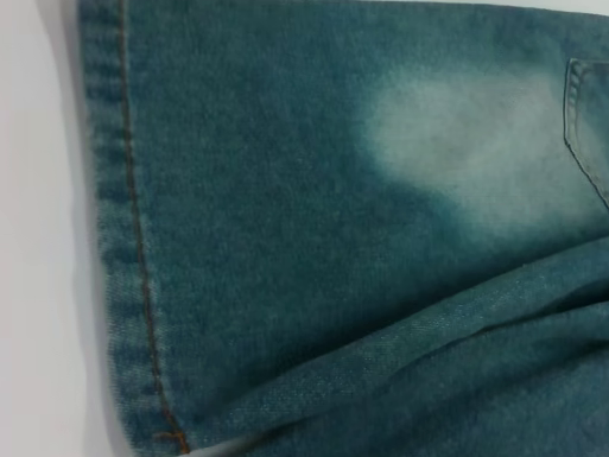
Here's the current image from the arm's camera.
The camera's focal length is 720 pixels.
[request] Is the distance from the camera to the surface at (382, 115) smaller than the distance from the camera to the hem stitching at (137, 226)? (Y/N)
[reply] N
